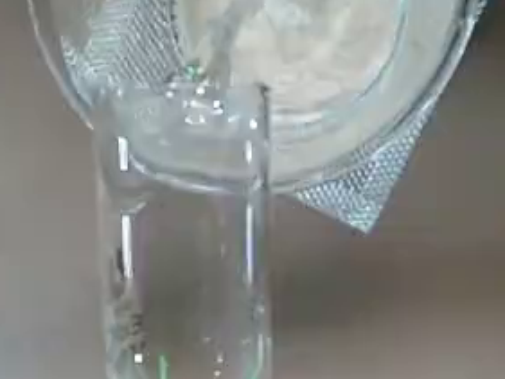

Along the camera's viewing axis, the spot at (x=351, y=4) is 254 millimeters out.
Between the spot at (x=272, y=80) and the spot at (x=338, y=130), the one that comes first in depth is the spot at (x=338, y=130).
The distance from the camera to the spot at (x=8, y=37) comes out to 409 millimeters.
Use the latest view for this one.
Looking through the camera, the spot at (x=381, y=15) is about 253 millimeters away.
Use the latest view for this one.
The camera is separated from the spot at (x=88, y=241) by 426 millimeters.
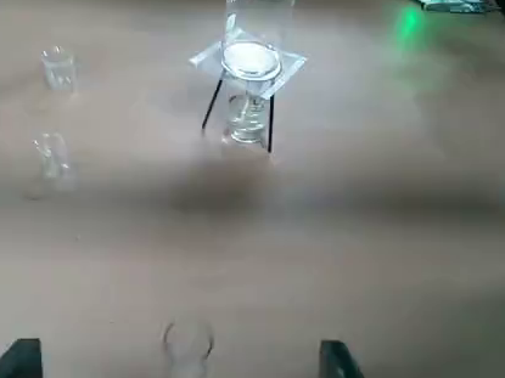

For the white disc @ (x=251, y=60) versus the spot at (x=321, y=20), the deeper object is the spot at (x=321, y=20).
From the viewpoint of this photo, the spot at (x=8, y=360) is 118 millimeters away.
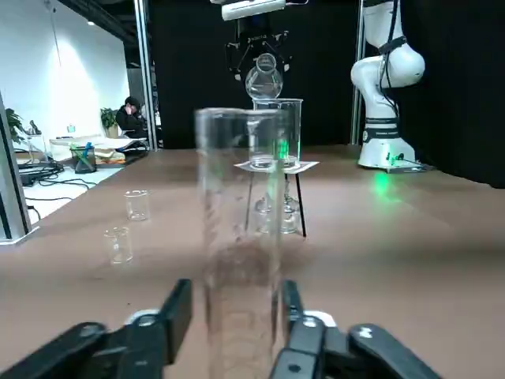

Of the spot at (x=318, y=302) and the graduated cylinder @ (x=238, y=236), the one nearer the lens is the graduated cylinder @ (x=238, y=236).
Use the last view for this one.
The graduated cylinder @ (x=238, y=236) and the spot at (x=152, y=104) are 1671 millimeters apart.
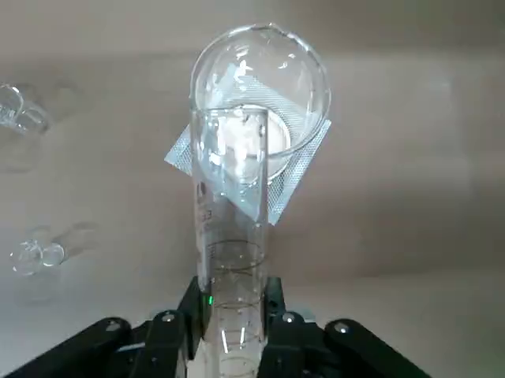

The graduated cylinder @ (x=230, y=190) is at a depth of 124 millimeters.
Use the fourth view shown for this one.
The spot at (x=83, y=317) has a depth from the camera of 406 millimeters.
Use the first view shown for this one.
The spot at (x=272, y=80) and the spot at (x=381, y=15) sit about 44 millimeters from each other.
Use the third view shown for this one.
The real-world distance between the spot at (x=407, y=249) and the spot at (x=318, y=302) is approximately 228 millimeters.
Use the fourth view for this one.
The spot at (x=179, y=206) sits 432 millimeters from the camera.
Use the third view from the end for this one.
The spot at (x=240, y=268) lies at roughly 601 millimeters from the camera.
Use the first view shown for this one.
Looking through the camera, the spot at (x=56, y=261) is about 431 millimeters away.
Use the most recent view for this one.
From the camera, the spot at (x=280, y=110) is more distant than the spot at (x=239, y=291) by 185 millimeters.
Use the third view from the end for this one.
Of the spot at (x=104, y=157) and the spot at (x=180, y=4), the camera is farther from the spot at (x=180, y=4).
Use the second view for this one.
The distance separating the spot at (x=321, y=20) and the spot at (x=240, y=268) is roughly 665 millimeters.
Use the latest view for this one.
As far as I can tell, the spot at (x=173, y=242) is 426 millimeters from the camera.
